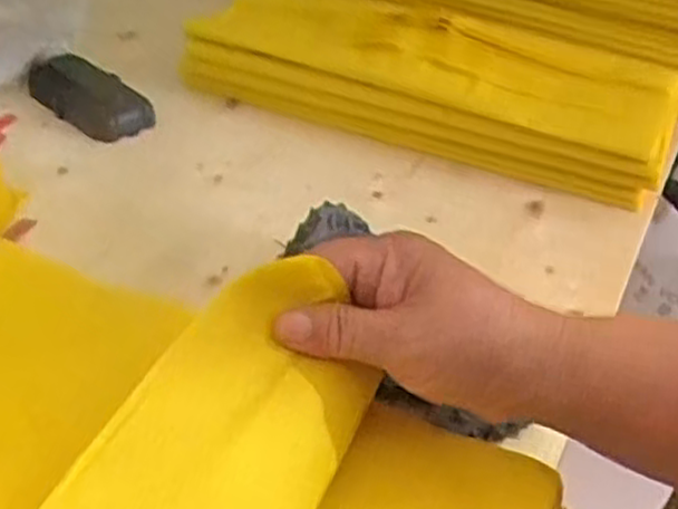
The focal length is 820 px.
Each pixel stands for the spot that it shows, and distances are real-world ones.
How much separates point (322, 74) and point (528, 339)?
0.364m

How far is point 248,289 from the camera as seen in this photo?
312mm

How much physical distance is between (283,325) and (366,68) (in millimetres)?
331

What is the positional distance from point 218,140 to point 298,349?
321 mm

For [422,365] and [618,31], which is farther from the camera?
[618,31]

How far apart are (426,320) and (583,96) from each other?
0.343 m

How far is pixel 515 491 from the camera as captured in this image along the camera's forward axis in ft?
1.097

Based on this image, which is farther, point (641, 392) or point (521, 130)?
point (521, 130)

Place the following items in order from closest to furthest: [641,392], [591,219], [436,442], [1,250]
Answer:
[641,392]
[436,442]
[1,250]
[591,219]

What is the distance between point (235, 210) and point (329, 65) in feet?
0.478

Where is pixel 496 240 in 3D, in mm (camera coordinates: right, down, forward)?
(102, -9, 530)

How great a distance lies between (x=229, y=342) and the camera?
305 millimetres

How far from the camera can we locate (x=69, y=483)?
0.245m

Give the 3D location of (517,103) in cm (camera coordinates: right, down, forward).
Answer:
(12.9, -10.9, 58.6)

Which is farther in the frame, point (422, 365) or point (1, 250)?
point (1, 250)

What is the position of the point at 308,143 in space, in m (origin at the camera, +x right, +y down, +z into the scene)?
(-0.023, -0.084, 0.624)

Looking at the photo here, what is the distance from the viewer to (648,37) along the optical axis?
0.675 meters

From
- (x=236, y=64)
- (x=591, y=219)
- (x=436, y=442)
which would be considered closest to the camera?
(x=436, y=442)

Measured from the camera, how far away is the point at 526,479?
0.339 m

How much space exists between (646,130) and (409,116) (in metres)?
0.168

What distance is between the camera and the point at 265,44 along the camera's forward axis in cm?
64.2

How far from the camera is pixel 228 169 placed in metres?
0.592

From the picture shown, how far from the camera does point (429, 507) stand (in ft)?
1.071
